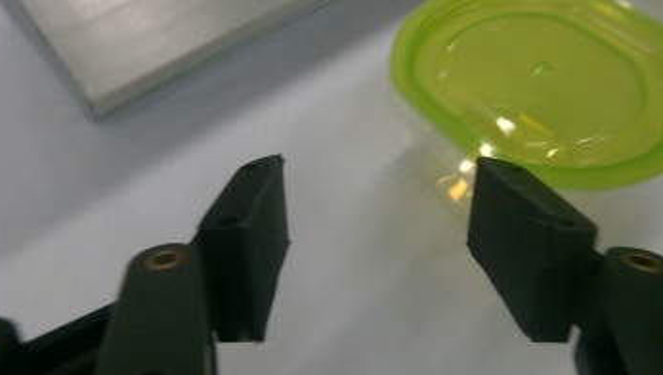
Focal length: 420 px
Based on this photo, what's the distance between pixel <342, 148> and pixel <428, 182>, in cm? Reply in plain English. Pixel <428, 182> lies at a distance from pixel <342, 148> of about 4.6 centimeters.
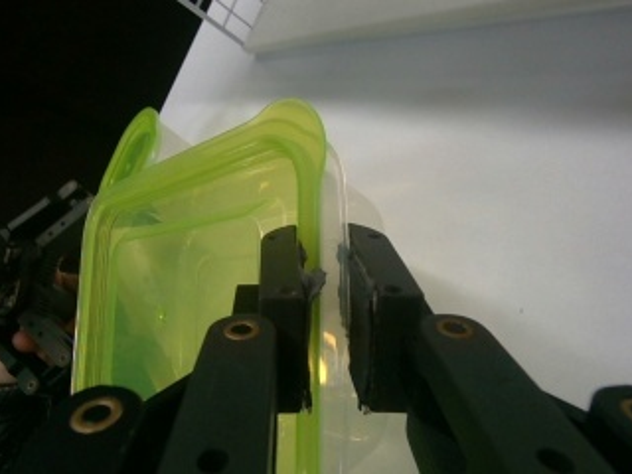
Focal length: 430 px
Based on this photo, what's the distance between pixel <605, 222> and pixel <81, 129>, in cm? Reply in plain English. Pixel <81, 129> lies at a distance from pixel <605, 222> of about 122.0 centimeters.
